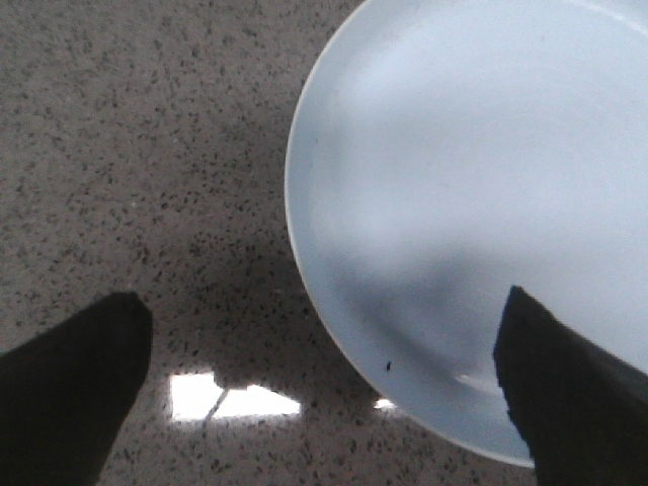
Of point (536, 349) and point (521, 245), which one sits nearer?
point (536, 349)

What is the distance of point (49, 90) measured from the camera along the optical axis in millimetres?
197

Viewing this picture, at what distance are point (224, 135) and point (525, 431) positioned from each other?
0.479 feet

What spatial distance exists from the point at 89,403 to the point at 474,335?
137 mm

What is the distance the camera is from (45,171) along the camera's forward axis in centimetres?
19.2

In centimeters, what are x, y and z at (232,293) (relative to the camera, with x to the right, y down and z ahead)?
(-3.4, 2.7, 18.5)

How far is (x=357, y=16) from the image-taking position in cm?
17.4

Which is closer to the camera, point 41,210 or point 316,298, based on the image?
point 316,298

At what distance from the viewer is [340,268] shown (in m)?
0.179

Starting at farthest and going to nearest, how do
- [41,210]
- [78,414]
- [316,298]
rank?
[41,210] > [316,298] > [78,414]

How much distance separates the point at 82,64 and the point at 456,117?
0.148 m

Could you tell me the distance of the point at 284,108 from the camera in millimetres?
195

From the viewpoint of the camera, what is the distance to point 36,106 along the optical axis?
196 mm

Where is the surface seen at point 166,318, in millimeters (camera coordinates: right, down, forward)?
(-58, 36, 184)

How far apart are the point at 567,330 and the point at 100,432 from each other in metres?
0.080

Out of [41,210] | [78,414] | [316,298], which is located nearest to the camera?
[78,414]

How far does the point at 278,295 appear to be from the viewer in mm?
184

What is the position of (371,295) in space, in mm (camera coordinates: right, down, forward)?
(17, 27, 183)

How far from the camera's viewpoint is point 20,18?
0.202 metres

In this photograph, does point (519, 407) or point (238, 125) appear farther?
point (238, 125)

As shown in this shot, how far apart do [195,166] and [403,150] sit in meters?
0.080

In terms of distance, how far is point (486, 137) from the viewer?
7.53 inches

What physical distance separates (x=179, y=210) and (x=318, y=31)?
89 millimetres
